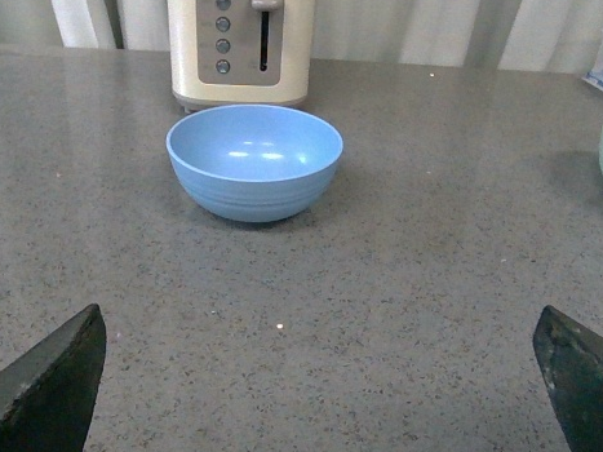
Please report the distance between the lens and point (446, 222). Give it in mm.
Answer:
Point (446, 222) sits about 424 mm away.
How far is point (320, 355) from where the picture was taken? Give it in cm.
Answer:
Roughly 29.1 cm from the viewpoint.
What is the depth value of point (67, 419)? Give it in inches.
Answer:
Depth: 3.2 in.
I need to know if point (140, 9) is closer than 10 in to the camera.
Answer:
No
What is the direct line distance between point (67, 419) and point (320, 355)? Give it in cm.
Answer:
Close to 21.8 cm.
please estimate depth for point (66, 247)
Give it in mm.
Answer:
360 mm, roughly.
